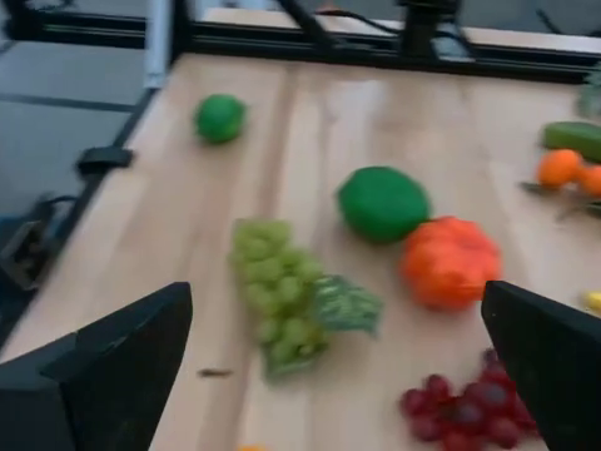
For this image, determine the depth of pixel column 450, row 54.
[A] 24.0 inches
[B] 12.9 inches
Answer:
[A]
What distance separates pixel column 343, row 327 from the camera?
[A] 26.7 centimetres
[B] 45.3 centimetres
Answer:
[A]
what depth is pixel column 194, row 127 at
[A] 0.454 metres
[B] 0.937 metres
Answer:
[A]
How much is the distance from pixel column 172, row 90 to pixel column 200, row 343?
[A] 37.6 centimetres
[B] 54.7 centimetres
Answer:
[A]
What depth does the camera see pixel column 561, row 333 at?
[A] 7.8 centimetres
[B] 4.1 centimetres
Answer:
[A]
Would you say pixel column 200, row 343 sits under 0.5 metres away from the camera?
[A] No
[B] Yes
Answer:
[B]
